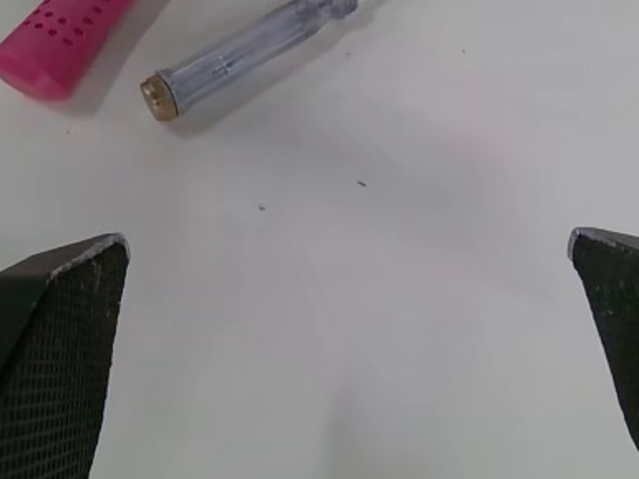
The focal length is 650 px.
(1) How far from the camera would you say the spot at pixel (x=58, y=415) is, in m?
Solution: About 0.073 m.
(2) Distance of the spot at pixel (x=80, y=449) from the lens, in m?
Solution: The depth is 0.079 m.
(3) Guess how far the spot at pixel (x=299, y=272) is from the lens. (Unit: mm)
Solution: The depth is 162 mm.
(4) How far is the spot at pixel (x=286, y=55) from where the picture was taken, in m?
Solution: 0.186 m.
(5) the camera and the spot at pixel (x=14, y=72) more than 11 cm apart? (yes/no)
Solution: yes
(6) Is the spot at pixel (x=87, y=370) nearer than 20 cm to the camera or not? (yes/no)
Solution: yes
